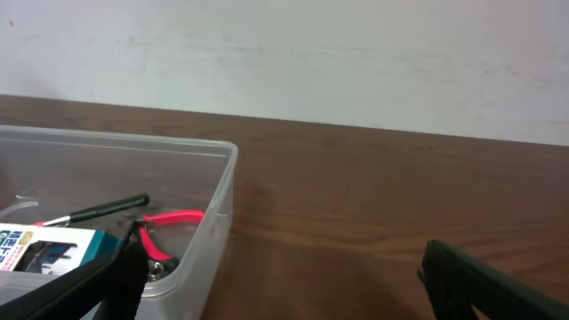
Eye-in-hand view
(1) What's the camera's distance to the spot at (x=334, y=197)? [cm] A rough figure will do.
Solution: About 40 cm.
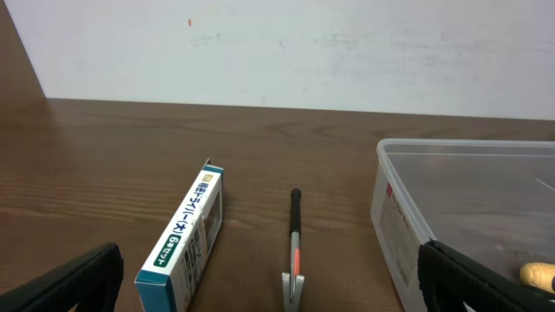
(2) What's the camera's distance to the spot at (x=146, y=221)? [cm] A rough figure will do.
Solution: About 33 cm.
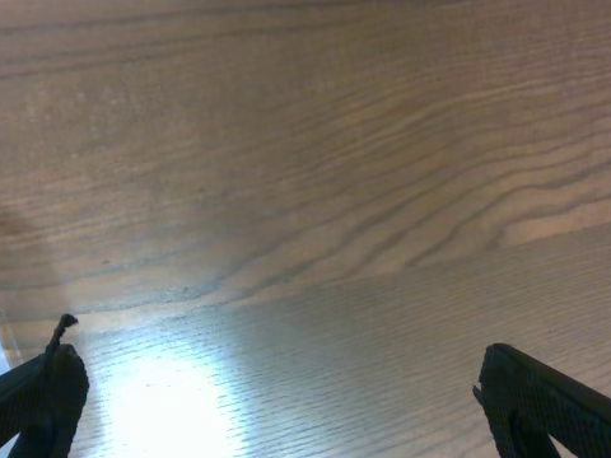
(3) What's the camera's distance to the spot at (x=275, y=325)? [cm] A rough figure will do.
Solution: About 32 cm.
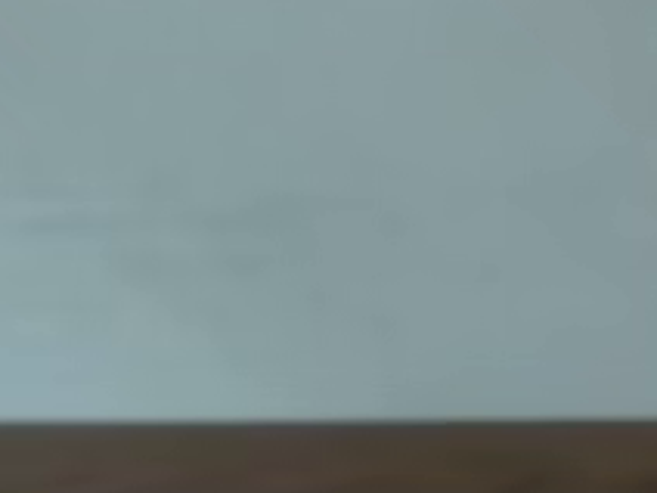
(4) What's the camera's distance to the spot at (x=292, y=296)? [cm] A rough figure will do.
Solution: About 63 cm.
